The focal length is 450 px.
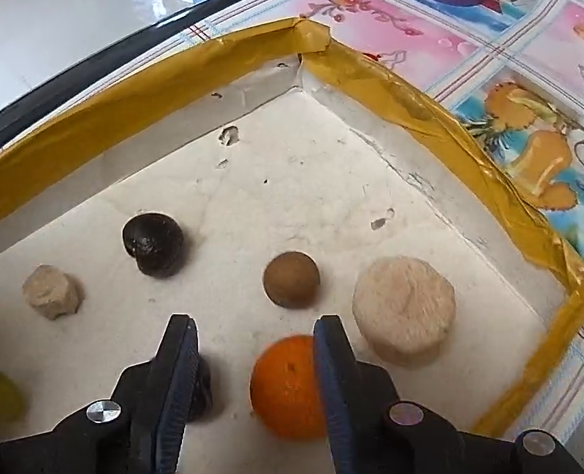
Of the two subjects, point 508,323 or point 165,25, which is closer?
point 508,323

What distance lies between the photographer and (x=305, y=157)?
209 mm

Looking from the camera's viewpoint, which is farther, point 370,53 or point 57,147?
point 370,53

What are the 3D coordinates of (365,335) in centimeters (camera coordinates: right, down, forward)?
(2.5, 3.3, 14.8)

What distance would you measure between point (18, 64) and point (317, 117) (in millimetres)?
1899

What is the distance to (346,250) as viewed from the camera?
18.6 centimetres

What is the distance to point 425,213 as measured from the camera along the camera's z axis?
0.631ft

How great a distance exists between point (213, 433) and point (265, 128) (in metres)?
0.143

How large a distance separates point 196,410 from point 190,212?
0.088 metres

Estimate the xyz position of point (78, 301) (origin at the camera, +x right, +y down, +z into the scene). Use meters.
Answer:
(-0.088, 0.028, 0.172)

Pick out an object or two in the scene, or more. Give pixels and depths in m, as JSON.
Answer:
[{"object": "orange", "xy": [290, 396], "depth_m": 0.131}, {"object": "brown fruit", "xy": [292, 280], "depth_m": 0.160}]

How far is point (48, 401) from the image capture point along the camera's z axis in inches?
5.93

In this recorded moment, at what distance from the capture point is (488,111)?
23.6 centimetres

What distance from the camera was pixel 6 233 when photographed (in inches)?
7.06

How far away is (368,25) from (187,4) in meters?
1.712

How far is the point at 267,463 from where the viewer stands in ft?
0.466

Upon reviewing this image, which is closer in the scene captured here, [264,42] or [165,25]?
[264,42]

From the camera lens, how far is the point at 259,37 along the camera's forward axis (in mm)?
195
